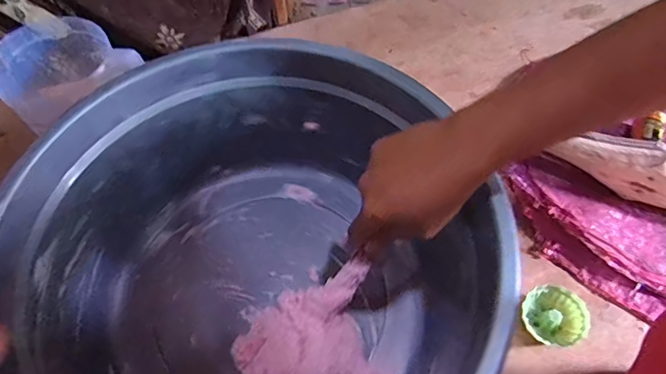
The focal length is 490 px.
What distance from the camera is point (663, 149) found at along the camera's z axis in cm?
51.3

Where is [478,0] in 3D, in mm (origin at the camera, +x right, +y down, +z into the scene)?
(225, -290, 755)

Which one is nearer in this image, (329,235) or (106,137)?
(106,137)

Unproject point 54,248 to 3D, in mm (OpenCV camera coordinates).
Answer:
(-255, 56, 444)

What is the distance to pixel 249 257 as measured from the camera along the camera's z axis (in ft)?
1.806

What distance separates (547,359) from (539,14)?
510mm

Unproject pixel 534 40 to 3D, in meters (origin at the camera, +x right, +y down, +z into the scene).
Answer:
(0.293, -0.214, 0.708)

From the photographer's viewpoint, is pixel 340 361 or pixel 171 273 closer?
pixel 340 361

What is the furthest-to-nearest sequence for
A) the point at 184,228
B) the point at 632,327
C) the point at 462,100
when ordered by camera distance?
the point at 462,100 → the point at 184,228 → the point at 632,327

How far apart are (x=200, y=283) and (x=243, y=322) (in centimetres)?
6.6

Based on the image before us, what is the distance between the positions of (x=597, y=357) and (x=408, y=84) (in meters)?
0.330

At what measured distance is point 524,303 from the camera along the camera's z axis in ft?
1.665

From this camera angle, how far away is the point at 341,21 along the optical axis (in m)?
0.754

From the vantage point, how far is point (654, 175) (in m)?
0.514

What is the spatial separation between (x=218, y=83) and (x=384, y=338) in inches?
12.50

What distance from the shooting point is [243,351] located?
44.4cm

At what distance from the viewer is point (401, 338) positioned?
50.9 cm

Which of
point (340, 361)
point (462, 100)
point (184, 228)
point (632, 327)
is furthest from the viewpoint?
point (462, 100)

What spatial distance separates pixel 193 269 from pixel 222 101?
0.612 ft

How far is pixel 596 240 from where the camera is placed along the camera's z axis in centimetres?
52.3

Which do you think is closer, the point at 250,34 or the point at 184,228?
the point at 184,228

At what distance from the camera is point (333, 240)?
56.1 centimetres

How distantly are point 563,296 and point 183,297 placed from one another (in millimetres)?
401
